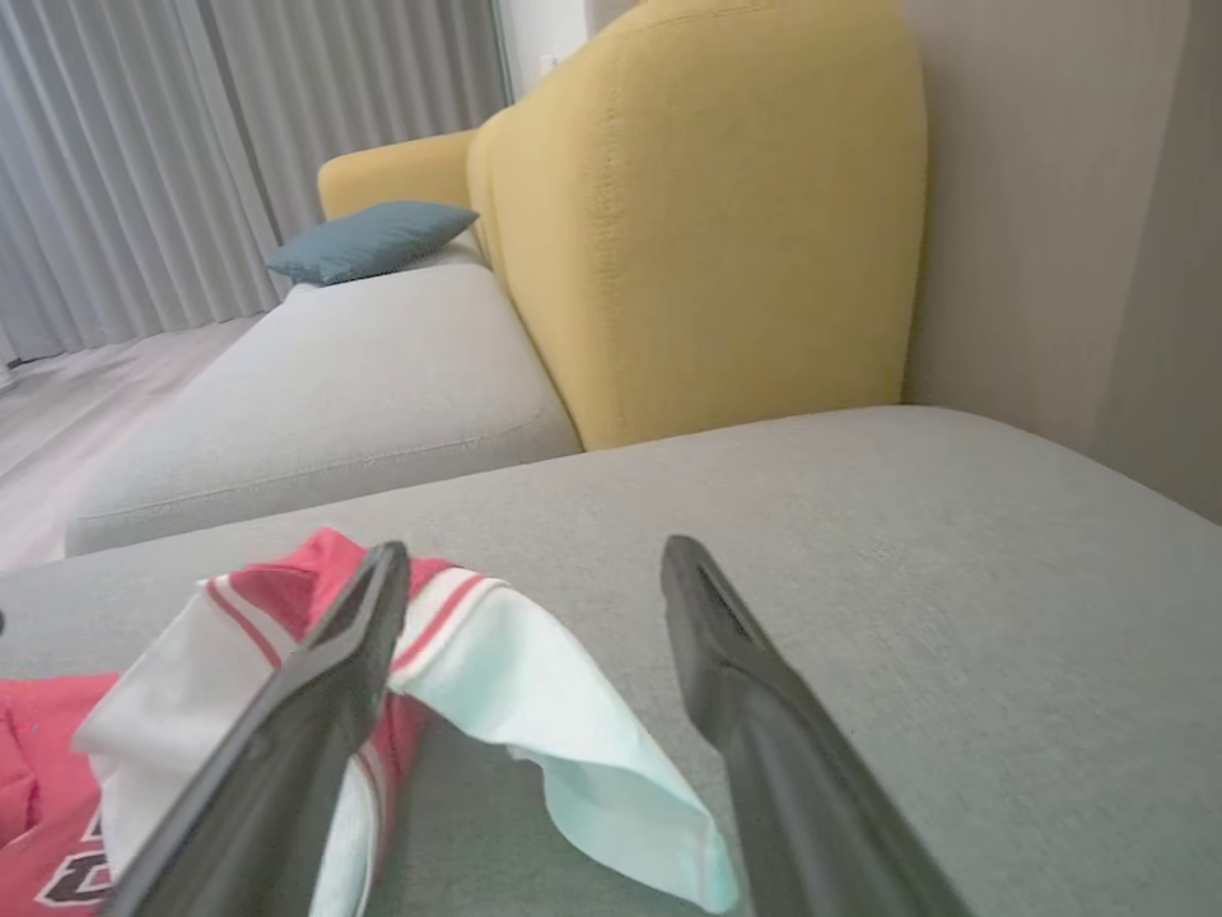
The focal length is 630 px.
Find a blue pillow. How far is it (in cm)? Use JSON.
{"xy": [376, 240], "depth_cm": 163.8}
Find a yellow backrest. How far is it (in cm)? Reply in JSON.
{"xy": [698, 176], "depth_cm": 49.6}
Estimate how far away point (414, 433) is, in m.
0.660
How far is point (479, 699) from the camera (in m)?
0.183
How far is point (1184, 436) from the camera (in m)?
0.452
